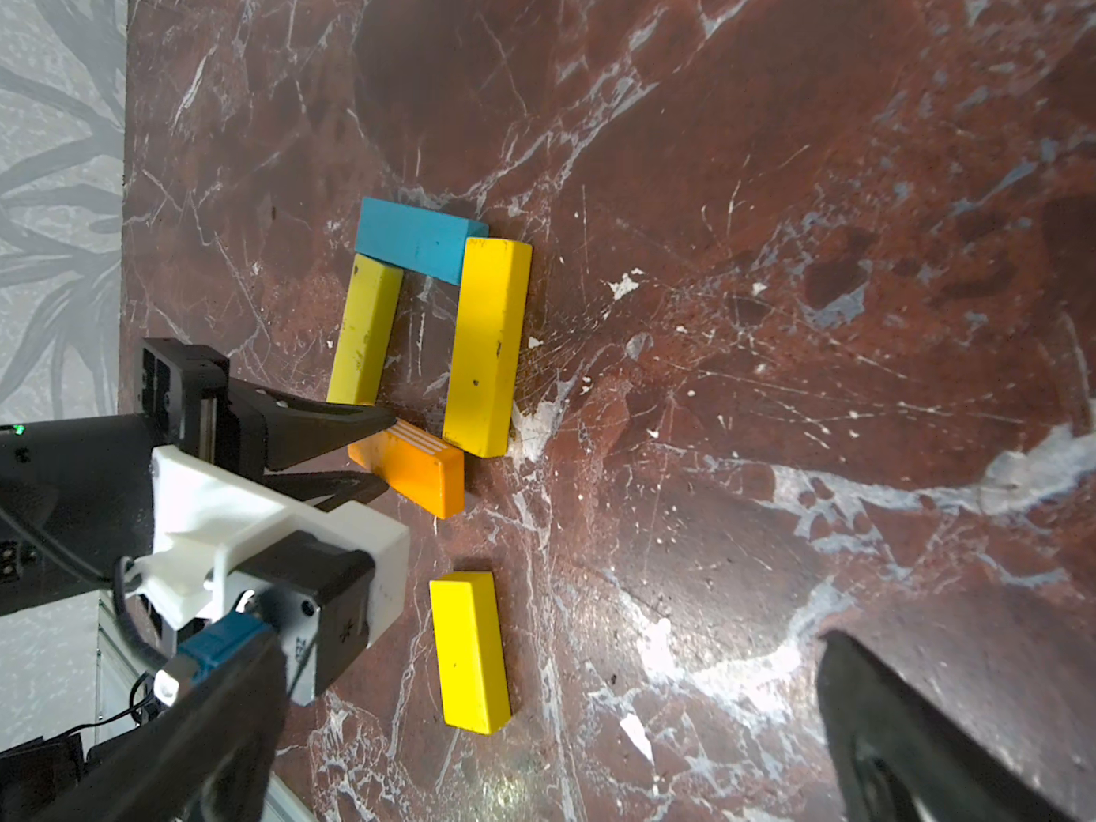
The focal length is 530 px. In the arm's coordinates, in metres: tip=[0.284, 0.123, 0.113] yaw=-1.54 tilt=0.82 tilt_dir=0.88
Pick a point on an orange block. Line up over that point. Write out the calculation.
Orange block: pixel (404, 454)
Going straight down, the gripper lands at: (753, 525)
Offset right in the picture ≈ -0.161 m
Offset up in the picture ≈ 0.009 m
Picture right, in the arm's axes = (cos(yaw), sin(yaw)) = (cos(-1.54), sin(-1.54)) = (0.031, -1.000)
Picture up, in the arm's axes = (-sin(yaw), cos(yaw)) = (1.000, 0.031)
Move = offset right × picture right + offset up × picture up = -0.161 × (0.031, -1.000) + 0.009 × (1.000, 0.031) = (0.004, 0.161) m
Target = tip + move = (0.284, 0.123) + (0.004, 0.161) = (0.288, 0.284) m
Length of the move = √(0.004² + 0.161²) = 0.161 m
Lined up already (within 0.02 m)? 0.161 ≥ 0.02, so no
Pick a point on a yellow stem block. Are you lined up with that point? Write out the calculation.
Yellow stem block: pixel (378, 280)
Going straight down, the gripper lands at: (753, 525)
Offset right in the picture ≈ -0.194 m
Offset up in the picture ≈ 0.094 m
Picture right, in the arm's axes = (cos(yaw), sin(yaw)) = (cos(-1.54), sin(-1.54)) = (0.031, -1.000)
Picture up, in the arm's axes = (-sin(yaw), cos(yaw)) = (1.000, 0.031)
Move = offset right × picture right + offset up × picture up = -0.194 × (0.031, -1.000) + 0.094 × (1.000, 0.031) = (0.088, 0.197) m
Target = tip + move = (0.284, 0.123) + (0.088, 0.197) = (0.372, 0.320) m
Length of the move = √(0.088² + 0.197²) = 0.216 m
Lined up (within 0.02 m)? 0.216 ≥ 0.02, so no
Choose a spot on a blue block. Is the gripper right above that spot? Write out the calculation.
Blue block: pixel (409, 237)
Going straight down, the gripper lands at: (753, 525)
Offset right in the picture ≈ -0.166 m
Offset up in the picture ≈ 0.111 m
Picture right, in the arm's axes = (cos(yaw), sin(yaw)) = (cos(-1.54), sin(-1.54)) = (0.031, -1.000)
Picture up, in the arm's axes = (-sin(yaw), cos(yaw)) = (1.000, 0.031)
Move = offset right × picture right + offset up × picture up = -0.166 × (0.031, -1.000) + 0.111 × (1.000, 0.031) = (0.106, 0.169) m
Target = tip + move = (0.284, 0.123) + (0.106, 0.169) = (0.390, 0.292) m
Length of the move = √(0.106² + 0.169²) = 0.199 m
Lined up (within 0.02 m)? 0.199 ≥ 0.02, so no
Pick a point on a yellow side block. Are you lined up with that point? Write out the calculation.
Yellow side block: pixel (467, 629)
Going straight down, the gripper lands at: (753, 525)
Offset right in the picture ≈ -0.123 m
Offset up in the picture ≈ -0.062 m
Picture right, in the arm's axes = (cos(yaw), sin(yaw)) = (cos(-1.54), sin(-1.54)) = (0.031, -1.000)
Picture up, in the arm's axes = (-sin(yaw), cos(yaw)) = (1.000, 0.031)
Move = offset right × picture right + offset up × picture up = -0.123 × (0.031, -1.000) + (-0.062) × (1.000, 0.031) = (-0.066, 0.121) m
Target = tip + move = (0.284, 0.123) + (-0.066, 0.121) = (0.218, 0.244) m
Length of the move = √((-0.066)² + 0.121²) = 0.138 m
Lined up (within 0.02 m)? 0.138 ≥ 0.02, so no
